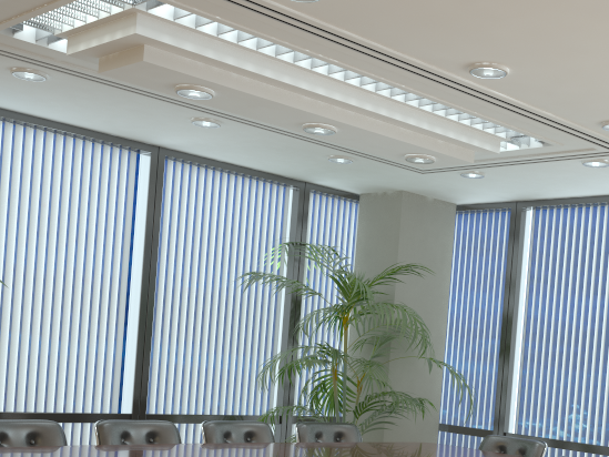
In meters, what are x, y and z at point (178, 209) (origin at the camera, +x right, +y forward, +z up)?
(-1.10, 8.85, 0.15)

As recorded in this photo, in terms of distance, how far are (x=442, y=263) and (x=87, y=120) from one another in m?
3.82

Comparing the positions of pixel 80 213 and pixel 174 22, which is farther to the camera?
pixel 80 213

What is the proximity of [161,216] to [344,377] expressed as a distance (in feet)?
6.95

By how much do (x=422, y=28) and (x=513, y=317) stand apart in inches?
197

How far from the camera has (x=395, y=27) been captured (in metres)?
4.95

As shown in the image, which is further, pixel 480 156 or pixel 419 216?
pixel 419 216

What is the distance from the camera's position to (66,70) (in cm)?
638

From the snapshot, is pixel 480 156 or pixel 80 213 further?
pixel 80 213

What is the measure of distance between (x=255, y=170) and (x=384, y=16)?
452cm

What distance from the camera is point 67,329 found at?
8.07 meters

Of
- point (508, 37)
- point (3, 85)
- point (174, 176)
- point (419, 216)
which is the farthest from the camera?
point (419, 216)

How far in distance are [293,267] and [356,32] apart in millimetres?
4597

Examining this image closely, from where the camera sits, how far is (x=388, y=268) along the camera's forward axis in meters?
9.54

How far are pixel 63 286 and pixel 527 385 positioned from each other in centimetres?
433

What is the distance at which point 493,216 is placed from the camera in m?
9.90

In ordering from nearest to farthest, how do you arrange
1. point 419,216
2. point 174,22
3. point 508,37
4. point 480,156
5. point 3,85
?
point 508,37 < point 174,22 < point 3,85 < point 480,156 < point 419,216

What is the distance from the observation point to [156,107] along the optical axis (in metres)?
7.16

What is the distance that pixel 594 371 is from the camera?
341 inches

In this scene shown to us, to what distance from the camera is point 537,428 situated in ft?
29.6

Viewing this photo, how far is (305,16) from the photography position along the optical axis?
16.1 ft

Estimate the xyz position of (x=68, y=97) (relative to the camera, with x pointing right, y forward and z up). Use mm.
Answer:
(-1607, 7148, 878)

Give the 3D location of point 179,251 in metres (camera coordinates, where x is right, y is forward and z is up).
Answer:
(-1.09, 8.78, -0.21)
